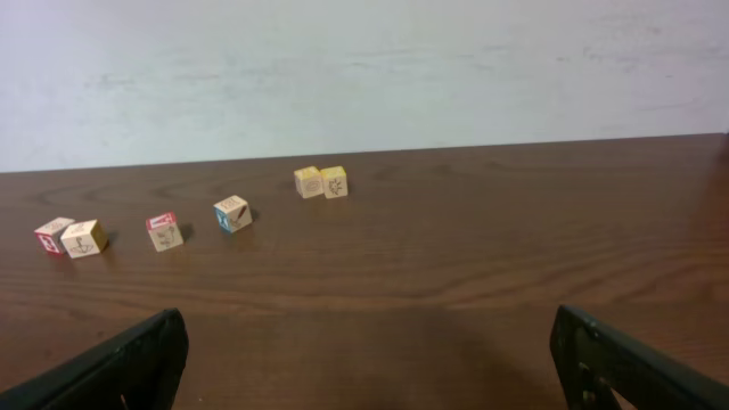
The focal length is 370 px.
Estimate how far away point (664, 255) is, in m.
0.35
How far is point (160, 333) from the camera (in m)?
0.08
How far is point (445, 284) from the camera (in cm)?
33.8
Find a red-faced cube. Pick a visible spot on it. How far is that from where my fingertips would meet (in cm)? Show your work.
Where the fingertips would meet: pixel (360, 339), depth ≈ 9.5 cm
Red-faced cube: pixel (49, 232), depth ≈ 40.9 cm
Forward = object depth − fingertip depth = 40.9 − 9.5 = 31.4 cm
Right of the fingertips ≈ -34.9 cm
Down from the fingertips ≈ -0.2 cm
Straight-line distance = √(forward² + right² + down²) = √(31.4² + (-34.9)² + (-0.2)²) = 46.9 cm
